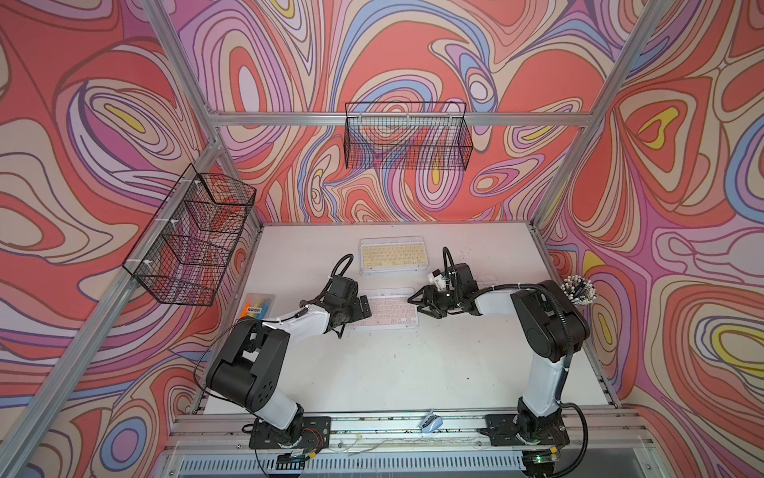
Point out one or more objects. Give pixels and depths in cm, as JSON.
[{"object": "blue white binder clip", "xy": [431, 422], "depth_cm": 74.9}, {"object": "metal cup with pencils", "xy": [579, 289], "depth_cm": 84.4}]
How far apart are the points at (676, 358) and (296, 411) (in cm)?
87.3
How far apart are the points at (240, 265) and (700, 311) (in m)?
1.341
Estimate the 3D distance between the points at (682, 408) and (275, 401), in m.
0.892
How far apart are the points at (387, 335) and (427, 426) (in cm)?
27.5
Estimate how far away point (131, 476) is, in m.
0.640
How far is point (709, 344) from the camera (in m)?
0.598
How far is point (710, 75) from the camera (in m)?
0.592
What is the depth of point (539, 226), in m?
1.256
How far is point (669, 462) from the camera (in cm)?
70.0
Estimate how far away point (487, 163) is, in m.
1.051
